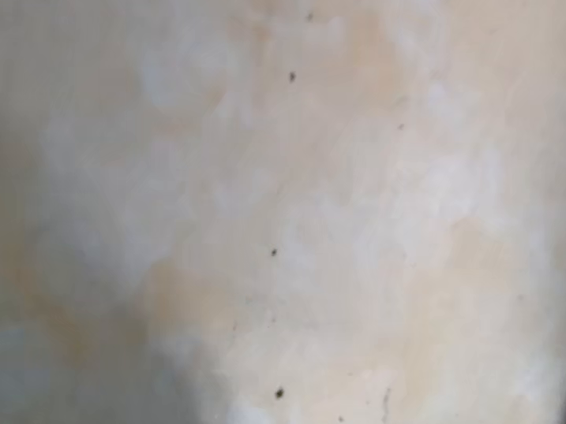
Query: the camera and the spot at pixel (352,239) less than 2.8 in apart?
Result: nope
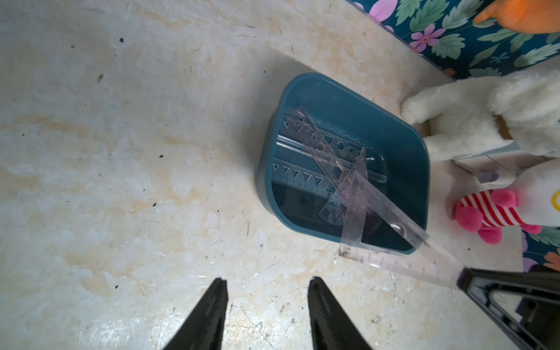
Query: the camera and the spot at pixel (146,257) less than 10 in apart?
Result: yep
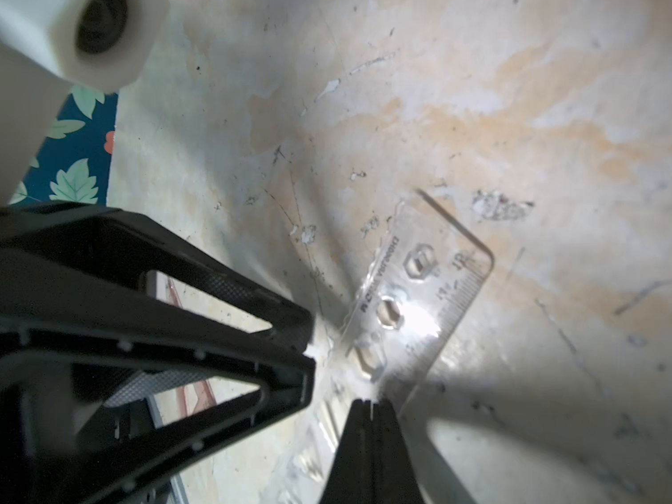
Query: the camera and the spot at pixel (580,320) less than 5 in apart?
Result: yep
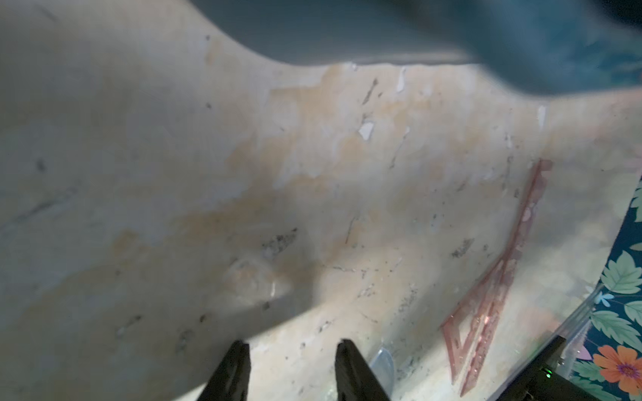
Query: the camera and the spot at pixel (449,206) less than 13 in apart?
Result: yep
